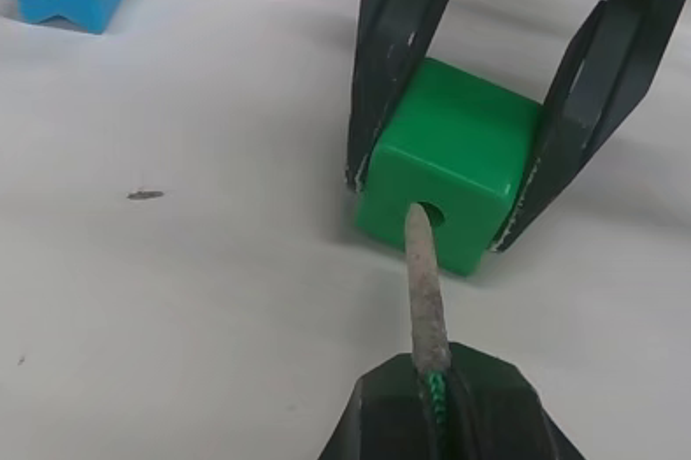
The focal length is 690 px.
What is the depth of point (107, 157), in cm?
15.8
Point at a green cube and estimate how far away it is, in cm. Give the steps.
Pixel: (456, 143)
Endpoints: (379, 137), (514, 195)
Size in pixels = sqrt((514 - 379)**2 + (195 - 137)**2) = 147 px
Actual size ~ 2.7 cm
Depth = focal length * actual size / size in pixels = 690 * 2.7 / 147 = 12.7 cm
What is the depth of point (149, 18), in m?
0.192
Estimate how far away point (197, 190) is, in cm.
15.5
